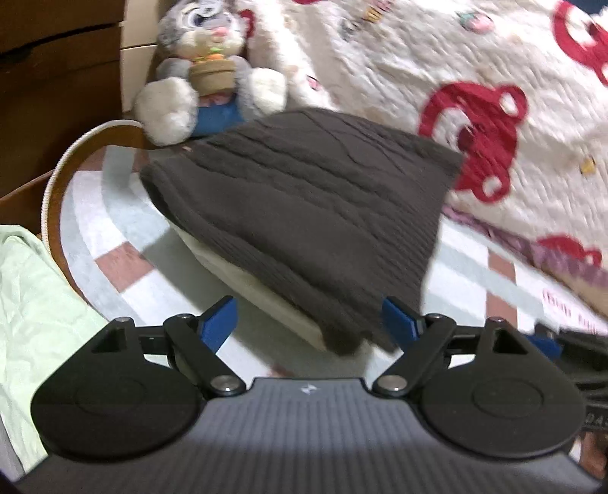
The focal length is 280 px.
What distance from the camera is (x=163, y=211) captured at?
23.9cm

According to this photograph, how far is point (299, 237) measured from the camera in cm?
20.8

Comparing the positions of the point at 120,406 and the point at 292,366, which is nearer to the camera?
the point at 120,406

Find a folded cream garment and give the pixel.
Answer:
(262, 293)

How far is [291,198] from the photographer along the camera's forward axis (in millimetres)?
237

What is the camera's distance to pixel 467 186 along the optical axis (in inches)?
19.22

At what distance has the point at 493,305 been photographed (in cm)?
35.5

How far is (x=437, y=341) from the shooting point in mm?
80

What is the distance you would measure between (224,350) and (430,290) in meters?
0.272

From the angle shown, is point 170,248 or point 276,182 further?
point 170,248

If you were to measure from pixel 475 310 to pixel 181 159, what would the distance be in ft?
1.373

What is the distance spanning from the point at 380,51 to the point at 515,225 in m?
0.440

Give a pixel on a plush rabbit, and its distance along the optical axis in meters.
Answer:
[205, 72], 0.419 meters

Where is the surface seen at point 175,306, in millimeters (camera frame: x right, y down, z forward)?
(-137, 73, 264)

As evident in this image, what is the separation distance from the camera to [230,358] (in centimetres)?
23.8

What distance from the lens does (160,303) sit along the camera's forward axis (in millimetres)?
261

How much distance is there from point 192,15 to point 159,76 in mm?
143

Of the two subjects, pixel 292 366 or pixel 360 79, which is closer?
pixel 292 366

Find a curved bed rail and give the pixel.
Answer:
[53,179]

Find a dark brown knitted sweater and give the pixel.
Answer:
(304, 213)

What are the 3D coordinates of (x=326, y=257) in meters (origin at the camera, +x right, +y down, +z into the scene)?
(0.013, 0.015, 0.199)
